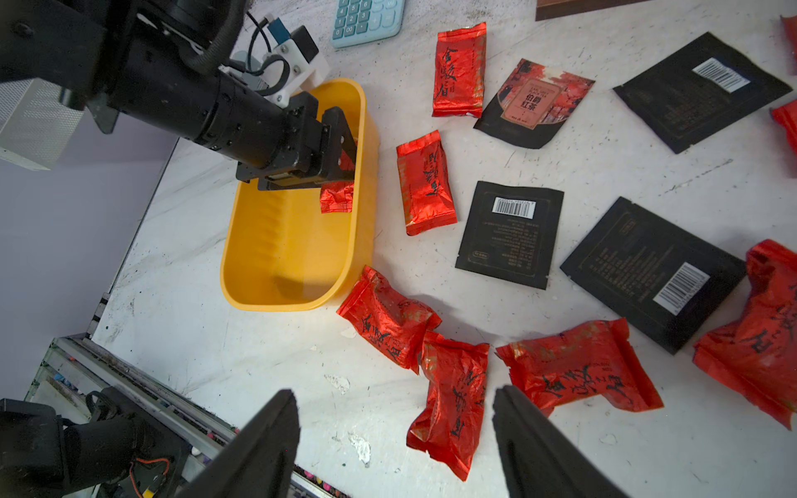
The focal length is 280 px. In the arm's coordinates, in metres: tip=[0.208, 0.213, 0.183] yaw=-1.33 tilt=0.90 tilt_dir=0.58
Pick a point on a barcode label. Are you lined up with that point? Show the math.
Barcode label: at (687, 281)
Spot straight below the gripper: (464, 378)
Offset right in the image: about 0.162 m
Offset up in the image: about 0.064 m
Image right, in the arm's axes = (cos(yaw), sin(yaw)) = (cos(-1.33), sin(-1.33)) = (0.238, -0.971)
Image up, in the arm's axes = (-sin(yaw), cos(yaw)) = (0.971, 0.238)
Move = offset right * image right + offset up * image up = 0.162 * (0.238, -0.971) + 0.064 * (0.971, 0.238) = (0.101, -0.142) m
Goal = tip + move = (0.208, 0.213) + (0.101, -0.142) = (0.309, 0.071) m
Length of the move = sqrt(0.101^2 + (-0.142)^2) = 0.174 m
Lined up (within 0.02 m)? 0.174 >= 0.02, so no
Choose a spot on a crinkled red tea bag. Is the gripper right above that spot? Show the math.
Crinkled red tea bag: at (391, 318)
Spot straight below the gripper: (464, 378)
Offset right in the image: about -0.057 m
Offset up in the image: about 0.043 m
Image right, in the arm's axes = (cos(yaw), sin(yaw)) = (cos(-1.33), sin(-1.33)) = (0.238, -0.971)
Image up, in the arm's axes = (-sin(yaw), cos(yaw)) = (0.971, 0.238)
Move = offset right * image right + offset up * image up = -0.057 * (0.238, -0.971) + 0.043 * (0.971, 0.238) = (0.028, 0.066) m
Goal = tip + move = (0.208, 0.213) + (0.028, 0.066) = (0.236, 0.279) m
Length of the move = sqrt(0.028^2 + 0.066^2) = 0.072 m
Lined up (within 0.02 m)? 0.072 >= 0.02, so no
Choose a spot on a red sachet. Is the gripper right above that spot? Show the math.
Red sachet: at (444, 431)
Spot straight below the gripper: (464, 378)
Offset right in the image: about -0.017 m
Offset up in the image: about -0.035 m
Image right, in the arm's axes = (cos(yaw), sin(yaw)) = (cos(-1.33), sin(-1.33)) = (0.238, -0.971)
Image up, in the arm's axes = (-sin(yaw), cos(yaw)) = (0.971, 0.238)
Move = offset right * image right + offset up * image up = -0.017 * (0.238, -0.971) + (-0.035) * (0.971, 0.238) = (-0.038, 0.008) m
Goal = tip + move = (0.208, 0.213) + (-0.038, 0.008) = (0.170, 0.221) m
Length of the move = sqrt((-0.038)^2 + 0.008^2) = 0.039 m
Lined up (within 0.02 m)? 0.039 >= 0.02, so no
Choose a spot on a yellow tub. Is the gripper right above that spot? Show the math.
Yellow tub: at (297, 253)
Spot straight below the gripper: (464, 378)
Offset right in the image: about -0.198 m
Offset up in the image: about 0.125 m
Image right, in the arm's axes = (cos(yaw), sin(yaw)) = (cos(-1.33), sin(-1.33)) = (0.238, -0.971)
Image up, in the arm's axes = (-sin(yaw), cos(yaw)) = (0.971, 0.238)
Move = offset right * image right + offset up * image up = -0.198 * (0.238, -0.971) + 0.125 * (0.971, 0.238) = (0.074, 0.222) m
Goal = tip + move = (0.208, 0.213) + (0.074, 0.222) = (0.282, 0.435) m
Length of the move = sqrt(0.074^2 + 0.222^2) = 0.234 m
Lined up (within 0.02 m)? 0.234 >= 0.02, so no
